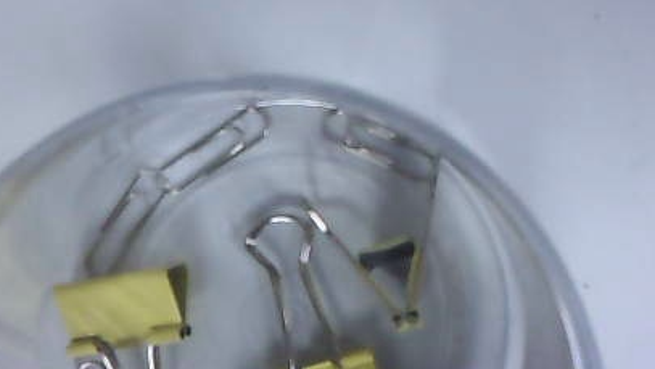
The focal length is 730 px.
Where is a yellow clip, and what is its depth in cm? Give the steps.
Location: (135, 306)
Edges: (63, 320), (183, 301)
Size in pixels = √((183 − 63)² + (320 − 301)²) = 121 px
True size ≈ 2.6 cm
Distance = focal length × true size / size in pixels = 730 × 2.6 / 121 = 15.7 cm
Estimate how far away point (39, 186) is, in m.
0.162
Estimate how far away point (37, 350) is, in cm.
16.3
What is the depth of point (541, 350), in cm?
16.1
